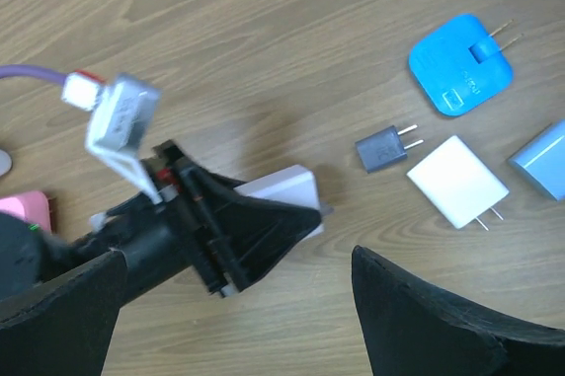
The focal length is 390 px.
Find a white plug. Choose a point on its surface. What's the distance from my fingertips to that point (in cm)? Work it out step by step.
Where the fingertips would meet: at (237, 259), depth: about 14.9 cm
White plug: at (453, 179), depth: about 29.2 cm
Forward = object depth - fingertip depth = 29.2 - 14.9 = 14.3 cm
Right of the fingertips: about 15.8 cm
Down from the fingertips: about -4.2 cm
Distance = sqrt(forward^2 + right^2 + down^2) = sqrt(14.3^2 + 15.8^2 + (-4.2)^2) = 21.7 cm
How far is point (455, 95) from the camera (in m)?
0.293
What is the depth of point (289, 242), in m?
0.283
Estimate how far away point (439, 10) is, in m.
0.304
